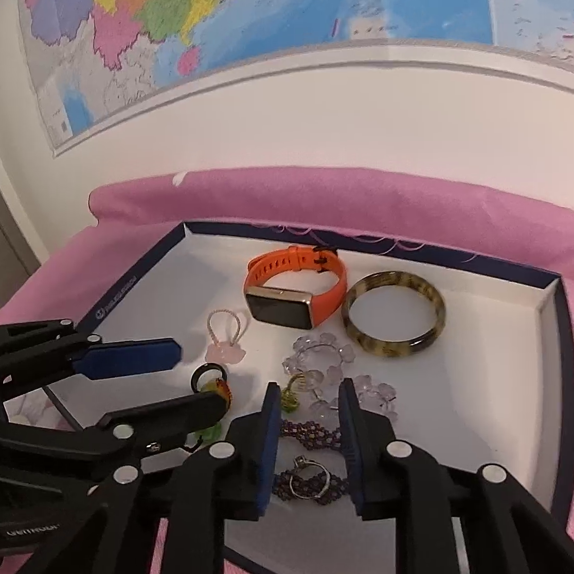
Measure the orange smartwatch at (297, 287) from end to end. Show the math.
True span: about 6.1 cm
Opposite edges: (244, 286), (346, 288)
Apparent span = sqrt((346 - 244)^2 + (288 - 286)^2) = 102 px
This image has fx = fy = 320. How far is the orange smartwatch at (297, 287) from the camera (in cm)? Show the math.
Distance = focal length * true span / apparent span = 320 * 6.1 / 102 = 19.1 cm
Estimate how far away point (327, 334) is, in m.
0.179
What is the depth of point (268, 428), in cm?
8.9
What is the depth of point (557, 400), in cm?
11.1
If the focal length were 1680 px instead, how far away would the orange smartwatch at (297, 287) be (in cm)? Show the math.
Distance = focal length * true span / apparent span = 1680 * 6.1 / 102 = 100.5 cm
